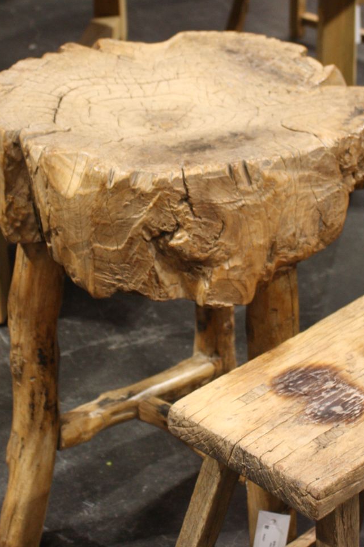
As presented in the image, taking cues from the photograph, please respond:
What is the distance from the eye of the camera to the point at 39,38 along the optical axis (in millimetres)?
3287

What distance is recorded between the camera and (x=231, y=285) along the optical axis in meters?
1.15

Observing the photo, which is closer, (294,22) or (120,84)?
(120,84)

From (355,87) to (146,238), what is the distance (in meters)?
0.33

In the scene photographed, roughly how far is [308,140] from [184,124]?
0.51 feet

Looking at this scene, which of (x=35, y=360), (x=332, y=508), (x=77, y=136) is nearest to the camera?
(x=332, y=508)

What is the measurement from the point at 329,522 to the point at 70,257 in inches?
15.3

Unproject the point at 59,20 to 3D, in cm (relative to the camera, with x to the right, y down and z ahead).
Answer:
(-40, -83, 347)

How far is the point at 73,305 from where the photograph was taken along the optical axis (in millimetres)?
2082

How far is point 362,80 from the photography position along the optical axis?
2.94m

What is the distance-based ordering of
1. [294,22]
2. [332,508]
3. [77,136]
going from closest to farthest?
[332,508] → [77,136] → [294,22]

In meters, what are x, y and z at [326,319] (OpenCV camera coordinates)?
(0.17, 0.05, 1.24)

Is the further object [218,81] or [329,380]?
[218,81]

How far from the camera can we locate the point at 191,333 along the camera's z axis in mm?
1986

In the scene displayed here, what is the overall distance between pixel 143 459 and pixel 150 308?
0.44 metres

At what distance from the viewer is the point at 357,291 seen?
2.08m

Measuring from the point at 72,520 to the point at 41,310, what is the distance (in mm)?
366

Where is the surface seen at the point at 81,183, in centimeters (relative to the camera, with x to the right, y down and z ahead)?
(-11, -9, 112)

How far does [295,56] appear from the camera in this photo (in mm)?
1400

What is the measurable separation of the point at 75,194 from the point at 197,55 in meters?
0.39

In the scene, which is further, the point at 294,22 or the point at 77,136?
the point at 294,22

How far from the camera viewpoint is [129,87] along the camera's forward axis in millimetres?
1334

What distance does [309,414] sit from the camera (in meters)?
1.07
